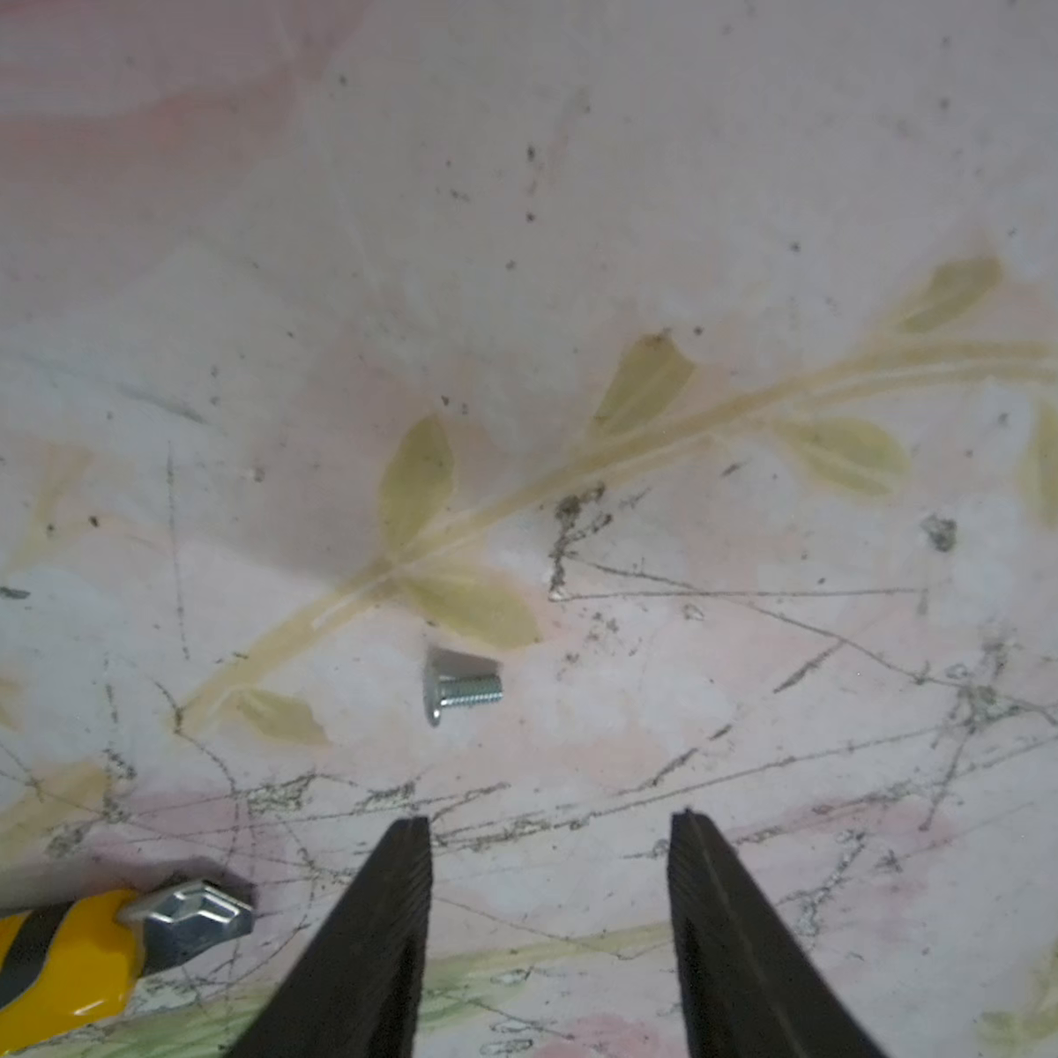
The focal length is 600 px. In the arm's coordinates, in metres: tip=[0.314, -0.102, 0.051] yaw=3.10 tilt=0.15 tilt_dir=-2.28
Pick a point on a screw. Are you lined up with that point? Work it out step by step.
Screw: pixel (451, 692)
Going straight down, the gripper lands at: (534, 695)
Gap right in the picture ≈ -0.018 m
Gap up in the picture ≈ 0.002 m
Picture right, in the arm's axes = (cos(yaw), sin(yaw)) = (cos(3.10), sin(3.10)) = (-0.999, 0.042)
Picture up, in the arm's axes = (-sin(yaw), cos(yaw)) = (-0.042, -0.999)
Move = gap right × picture right + gap up × picture up = -0.018 × (-0.999, 0.042) + 0.002 × (-0.042, -0.999) = (0.018, -0.003) m
New position = tip + move = (0.314, -0.102) + (0.018, -0.003) = (0.332, -0.105) m
Length of the move = √(0.018² + (-0.003)²) = 0.018 m
Lined up (within 0.02 m)? 0.018 < 0.02, so yes
